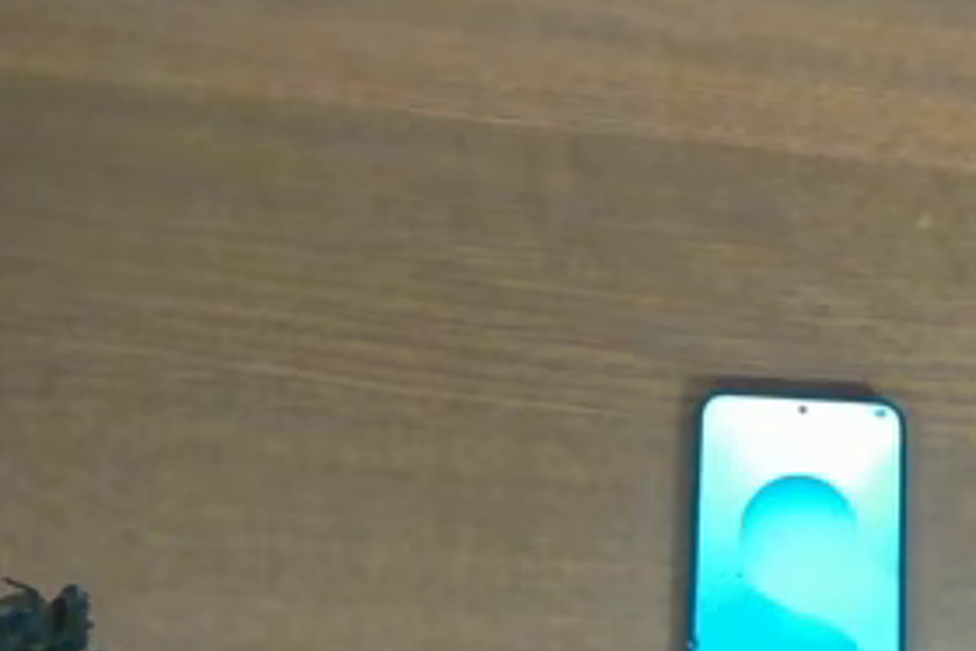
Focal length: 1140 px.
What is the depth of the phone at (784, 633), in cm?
40.1
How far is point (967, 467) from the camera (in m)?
0.421
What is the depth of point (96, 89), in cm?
41.4
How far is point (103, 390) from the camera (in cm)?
39.1
